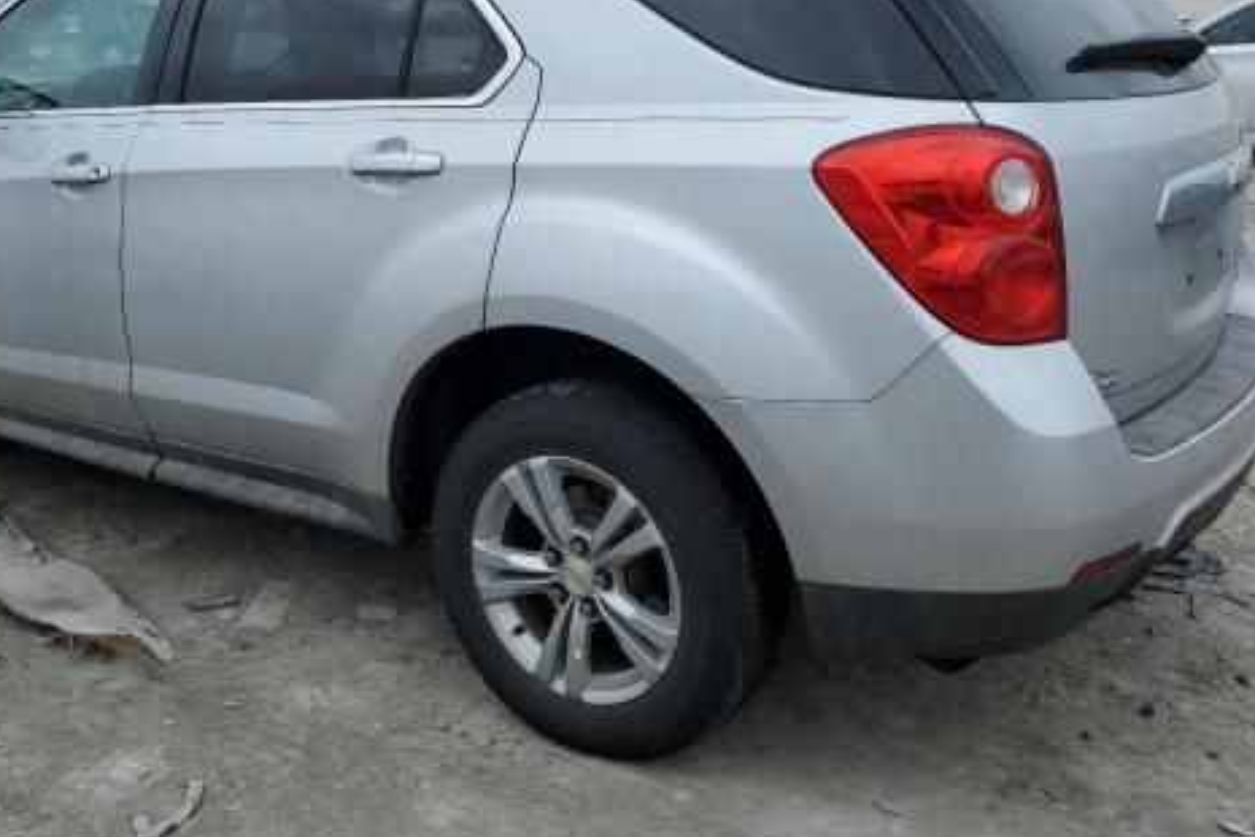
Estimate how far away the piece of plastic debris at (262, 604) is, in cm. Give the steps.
Endpoints: (287, 581), (252, 631)
Actual span ~ 15.7 cm
Span in pixels = sqrt((287 - 252)**2 + (631 - 581)**2) = 61 px
Focal length ~ 1440 px
Depth = focal length * actual span / span in pixels = 1440 * 15.7 / 61 = 370.6 cm
